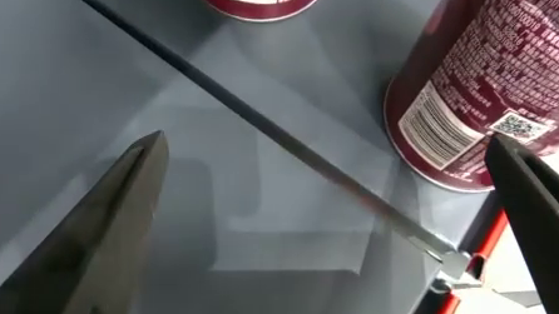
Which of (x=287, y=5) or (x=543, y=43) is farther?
(x=287, y=5)

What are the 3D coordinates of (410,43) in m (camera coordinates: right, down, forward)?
(0.062, -0.054, 0.195)

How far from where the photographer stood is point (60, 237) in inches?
3.33

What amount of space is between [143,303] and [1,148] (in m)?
0.09

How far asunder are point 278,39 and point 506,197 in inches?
4.84

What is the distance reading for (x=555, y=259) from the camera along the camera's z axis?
91 millimetres

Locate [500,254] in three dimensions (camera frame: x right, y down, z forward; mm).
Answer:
(88, 39, 159)

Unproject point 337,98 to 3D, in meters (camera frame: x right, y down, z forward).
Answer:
(0.026, -0.026, 0.183)

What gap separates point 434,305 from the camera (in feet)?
0.50

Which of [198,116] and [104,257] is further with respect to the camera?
[198,116]

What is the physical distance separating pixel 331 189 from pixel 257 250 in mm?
39

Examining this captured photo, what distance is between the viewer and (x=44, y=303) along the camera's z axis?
7.1 cm

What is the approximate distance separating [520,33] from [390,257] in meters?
0.09

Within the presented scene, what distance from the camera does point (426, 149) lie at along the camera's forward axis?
150mm

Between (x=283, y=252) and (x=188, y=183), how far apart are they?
0.155 feet

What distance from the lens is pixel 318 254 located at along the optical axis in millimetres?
158

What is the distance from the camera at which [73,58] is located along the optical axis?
188mm

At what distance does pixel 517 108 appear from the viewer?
4.31 inches

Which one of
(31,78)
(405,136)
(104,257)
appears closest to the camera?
(104,257)

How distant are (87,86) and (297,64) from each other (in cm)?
9.2

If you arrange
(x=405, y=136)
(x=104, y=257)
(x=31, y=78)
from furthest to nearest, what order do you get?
(x=31, y=78), (x=405, y=136), (x=104, y=257)

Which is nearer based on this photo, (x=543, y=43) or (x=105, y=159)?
(x=543, y=43)

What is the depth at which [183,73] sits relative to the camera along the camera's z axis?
0.616 feet
